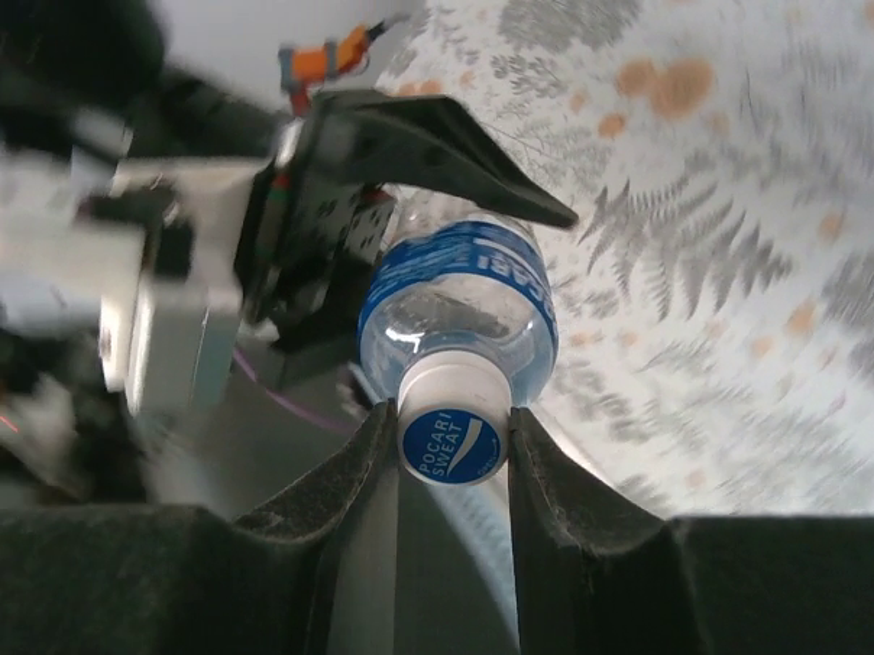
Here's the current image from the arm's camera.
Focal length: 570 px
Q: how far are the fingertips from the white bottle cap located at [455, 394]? Looks like 1.6 cm.
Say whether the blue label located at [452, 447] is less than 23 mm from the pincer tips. Yep
